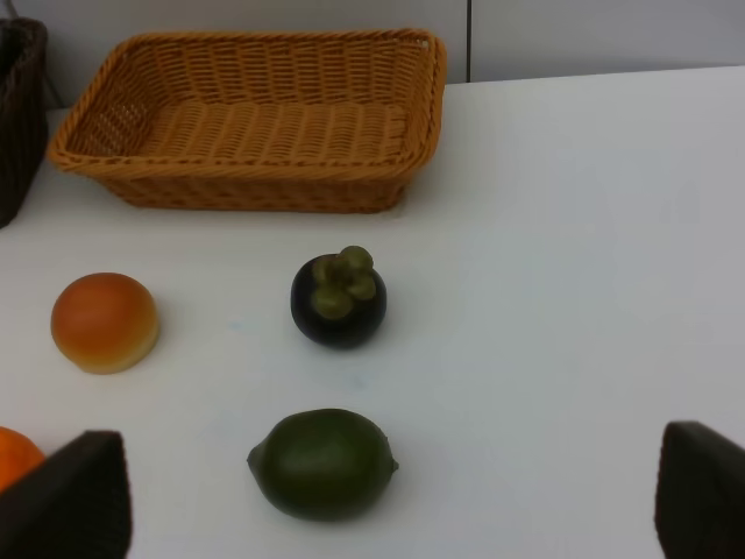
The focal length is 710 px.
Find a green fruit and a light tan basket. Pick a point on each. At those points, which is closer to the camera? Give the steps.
Green fruit: at (323, 462), depth ~ 36.2 cm
Light tan basket: at (250, 188), depth ~ 53.5 cm
Comparison: 36.2 < 53.5
Answer: green fruit
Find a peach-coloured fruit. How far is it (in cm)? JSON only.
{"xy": [105, 320], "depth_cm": 44.7}
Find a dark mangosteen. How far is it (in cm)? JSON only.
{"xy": [339, 298], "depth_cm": 43.5}
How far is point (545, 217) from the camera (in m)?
0.544
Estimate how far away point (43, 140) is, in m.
0.643
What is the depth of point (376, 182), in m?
0.504
